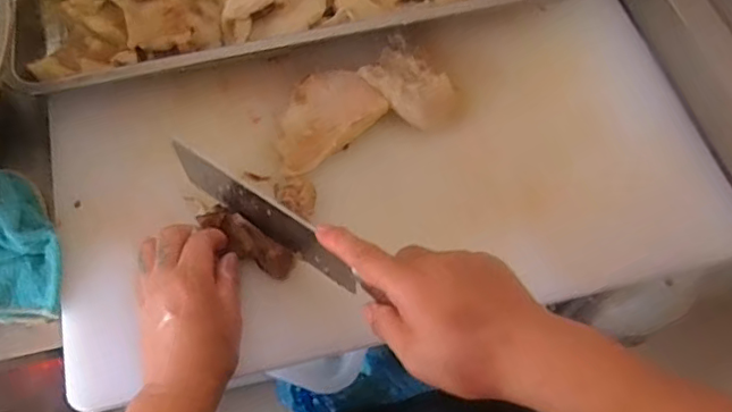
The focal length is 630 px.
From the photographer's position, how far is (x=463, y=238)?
56.4cm

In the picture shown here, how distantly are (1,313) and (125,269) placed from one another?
4.30 inches

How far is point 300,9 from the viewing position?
63.2 centimetres

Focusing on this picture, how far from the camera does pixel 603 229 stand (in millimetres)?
577

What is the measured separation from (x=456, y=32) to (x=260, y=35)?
0.206 m

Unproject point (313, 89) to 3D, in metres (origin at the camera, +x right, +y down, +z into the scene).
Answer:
(-0.051, -0.113, 0.611)

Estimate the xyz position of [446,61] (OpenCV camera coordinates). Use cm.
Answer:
(8.1, -14.7, 65.3)

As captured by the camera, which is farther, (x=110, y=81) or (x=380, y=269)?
(x=110, y=81)

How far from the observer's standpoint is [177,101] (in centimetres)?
60.2

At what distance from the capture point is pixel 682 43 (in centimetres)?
64.2

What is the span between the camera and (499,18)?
26.81 inches

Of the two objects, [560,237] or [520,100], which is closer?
[560,237]

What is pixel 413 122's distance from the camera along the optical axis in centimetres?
59.6

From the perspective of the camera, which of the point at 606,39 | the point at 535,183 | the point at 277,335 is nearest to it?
the point at 277,335

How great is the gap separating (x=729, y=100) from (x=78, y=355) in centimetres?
60.5

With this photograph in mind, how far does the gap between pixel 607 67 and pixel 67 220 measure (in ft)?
1.754

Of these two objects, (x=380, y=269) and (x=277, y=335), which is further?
(x=277, y=335)

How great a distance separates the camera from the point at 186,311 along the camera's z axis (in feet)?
1.453

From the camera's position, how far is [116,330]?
1.695ft

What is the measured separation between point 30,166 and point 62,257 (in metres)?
0.153

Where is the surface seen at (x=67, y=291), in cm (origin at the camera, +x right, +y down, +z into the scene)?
(-25.3, 7.2, 51.6)

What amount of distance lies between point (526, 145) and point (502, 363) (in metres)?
0.294

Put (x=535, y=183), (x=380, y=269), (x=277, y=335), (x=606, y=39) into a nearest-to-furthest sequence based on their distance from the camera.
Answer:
(x=380, y=269), (x=277, y=335), (x=535, y=183), (x=606, y=39)
